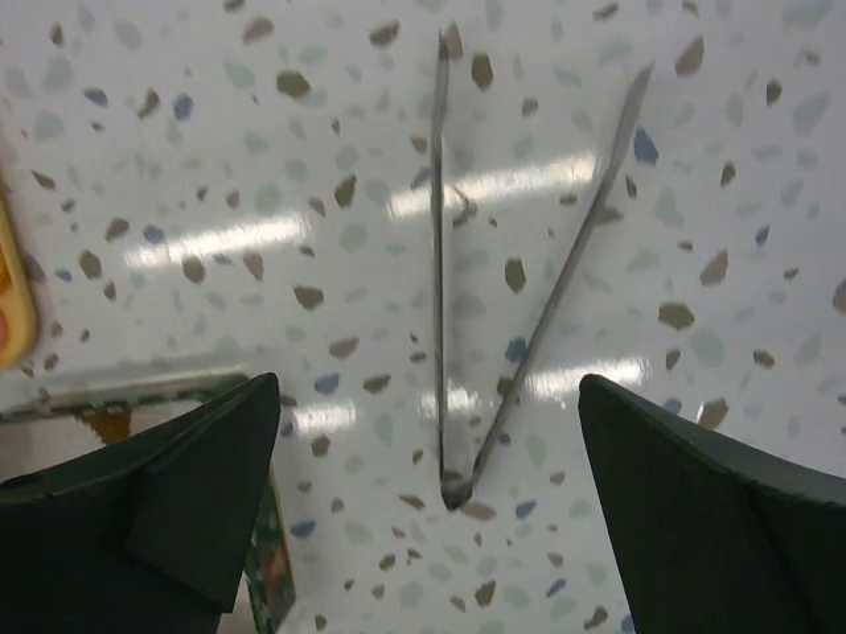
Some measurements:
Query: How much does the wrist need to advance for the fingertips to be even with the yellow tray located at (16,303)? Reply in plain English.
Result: The yellow tray lies ahead of the gripper tips, along the gripper axis, by 148mm.
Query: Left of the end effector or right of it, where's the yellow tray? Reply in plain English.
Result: In this image, the yellow tray sits on the gripper's left.
